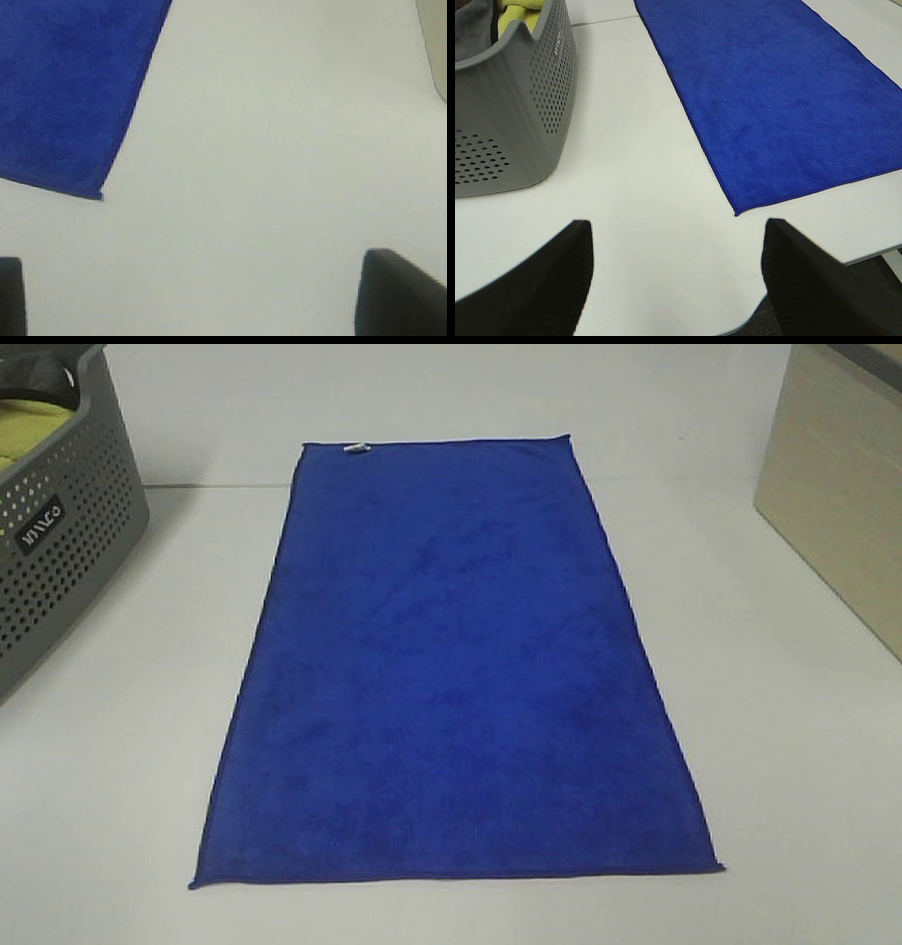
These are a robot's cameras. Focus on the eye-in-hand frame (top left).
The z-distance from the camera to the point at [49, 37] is forty-three centimetres.
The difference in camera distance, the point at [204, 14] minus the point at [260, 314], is twelve centimetres.
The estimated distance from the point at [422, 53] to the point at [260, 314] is twenty-five centimetres.
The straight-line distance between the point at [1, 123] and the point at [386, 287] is thirty-four centimetres.
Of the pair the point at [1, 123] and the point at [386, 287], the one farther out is the point at [1, 123].
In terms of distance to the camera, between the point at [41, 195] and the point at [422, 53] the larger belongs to the point at [422, 53].
